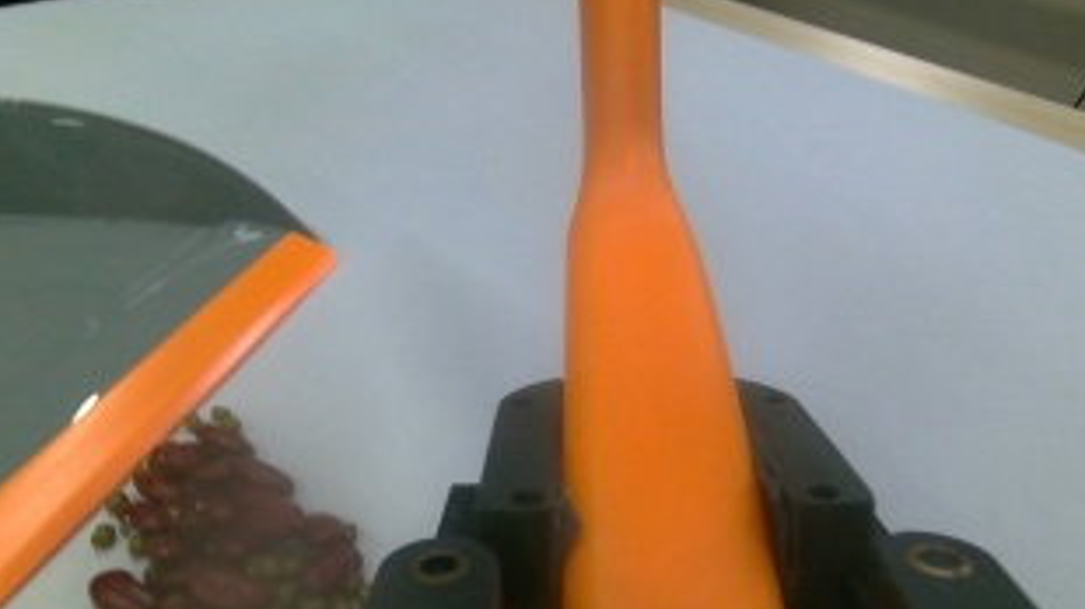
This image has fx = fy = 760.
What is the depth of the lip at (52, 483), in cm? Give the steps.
Actual size ≈ 1.7 cm
Endpoints: (29, 460), (86, 517)
Size in the image = √((86 - 29)² + (517 - 460)²) = 81 px
Depth = focal length × actual size / size in the image = 760 × 1.7 / 81 = 16.0 cm
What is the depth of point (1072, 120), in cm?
37.2
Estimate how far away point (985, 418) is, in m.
0.194
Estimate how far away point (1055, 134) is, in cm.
35.8
